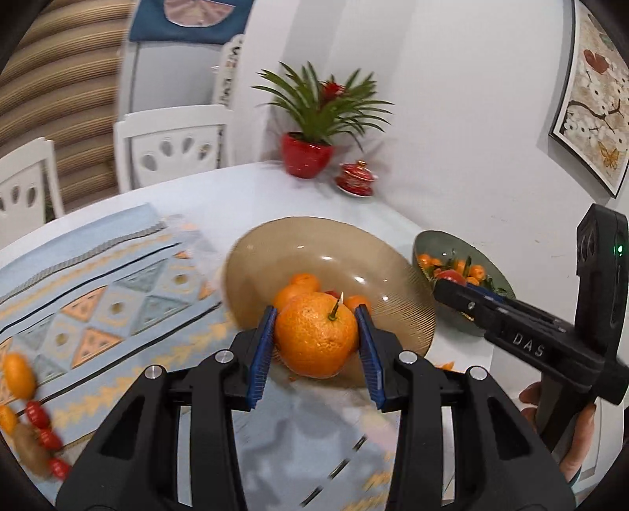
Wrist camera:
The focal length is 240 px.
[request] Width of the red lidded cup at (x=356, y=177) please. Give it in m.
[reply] about 0.102 m
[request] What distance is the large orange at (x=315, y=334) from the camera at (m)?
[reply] about 0.095 m
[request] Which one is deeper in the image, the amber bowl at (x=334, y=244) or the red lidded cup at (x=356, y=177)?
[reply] the red lidded cup
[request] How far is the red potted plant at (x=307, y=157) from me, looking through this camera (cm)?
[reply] about 62.6 cm
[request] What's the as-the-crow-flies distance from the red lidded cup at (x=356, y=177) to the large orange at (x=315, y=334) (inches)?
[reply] about 23.0 in
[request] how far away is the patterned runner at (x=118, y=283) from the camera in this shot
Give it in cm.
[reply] about 24.6 cm
